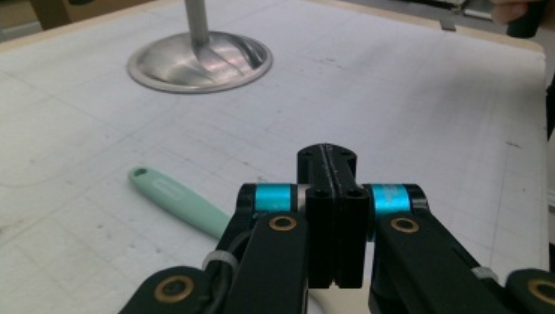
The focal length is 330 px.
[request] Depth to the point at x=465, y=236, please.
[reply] The depth of the point at x=465, y=236 is 18.3cm.
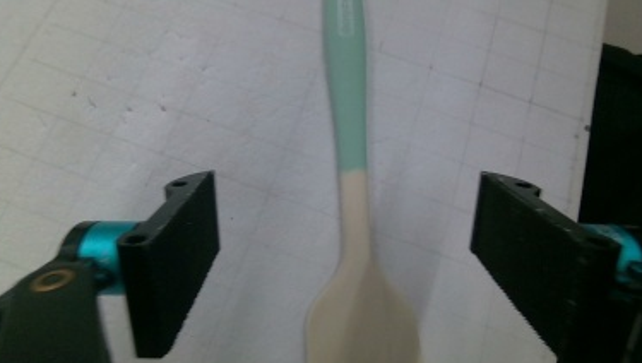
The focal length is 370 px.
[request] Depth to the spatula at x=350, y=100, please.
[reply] The depth of the spatula at x=350, y=100 is 16.4cm.
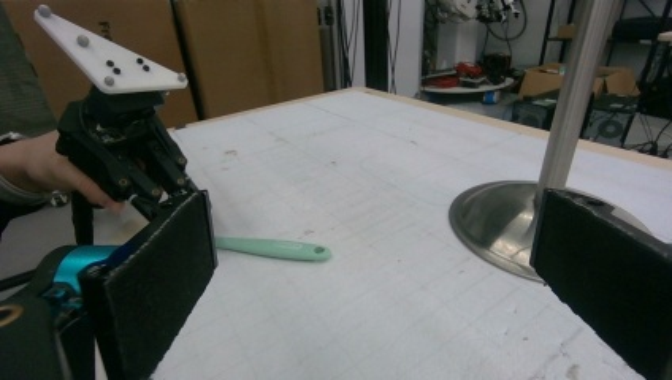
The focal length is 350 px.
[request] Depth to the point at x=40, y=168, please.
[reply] The depth of the point at x=40, y=168 is 27.5cm.
